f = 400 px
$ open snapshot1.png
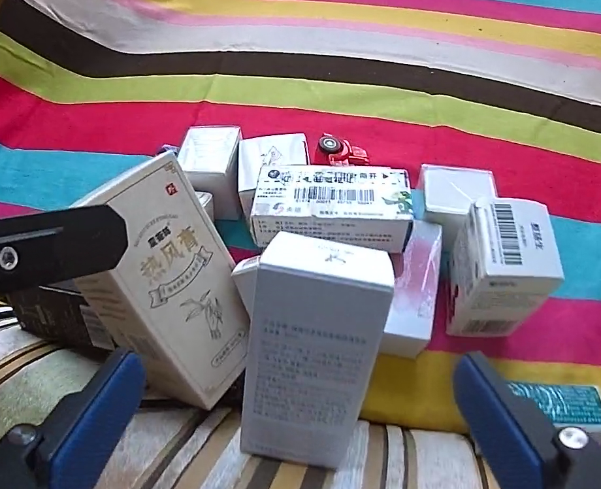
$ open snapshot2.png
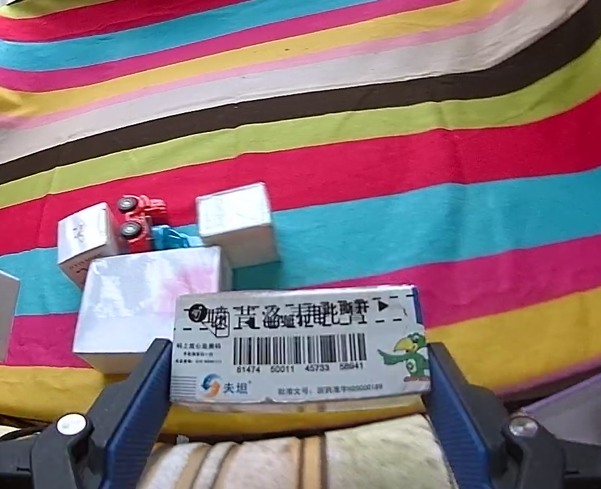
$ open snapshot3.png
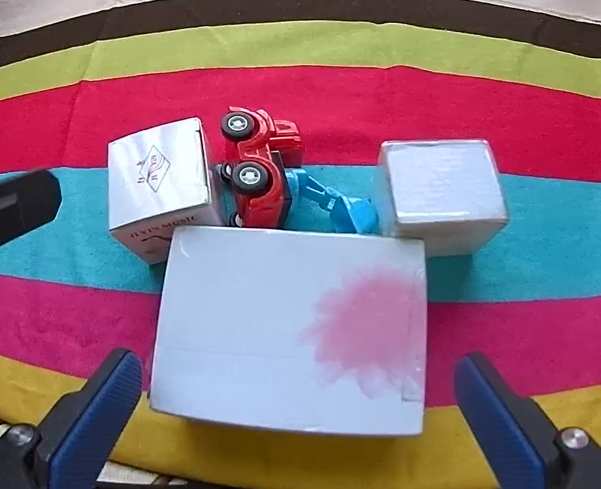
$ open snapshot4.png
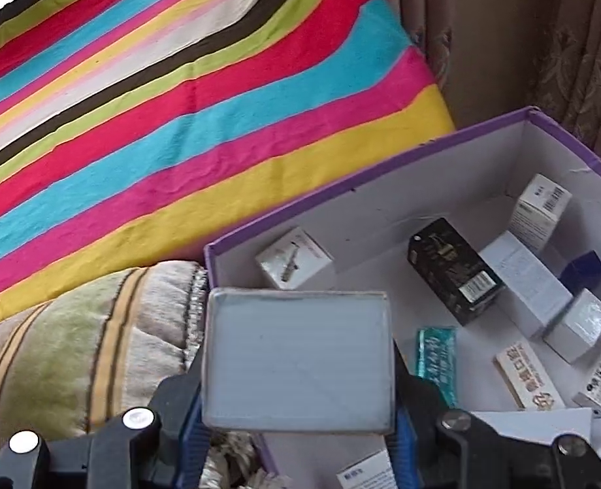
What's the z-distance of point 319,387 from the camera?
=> 3.3 inches
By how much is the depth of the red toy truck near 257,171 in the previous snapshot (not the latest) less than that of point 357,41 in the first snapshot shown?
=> 8.6 inches
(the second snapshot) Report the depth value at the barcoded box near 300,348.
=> 4.2 inches
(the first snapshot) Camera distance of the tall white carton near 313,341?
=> 4.7 inches
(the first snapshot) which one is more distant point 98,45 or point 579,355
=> point 98,45
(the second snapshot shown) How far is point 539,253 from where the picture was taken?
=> 9.4 inches
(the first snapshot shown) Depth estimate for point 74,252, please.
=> 3.7 inches
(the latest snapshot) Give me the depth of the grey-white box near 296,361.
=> 3.4 inches
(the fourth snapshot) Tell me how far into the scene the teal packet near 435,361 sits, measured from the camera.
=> 11.0 inches
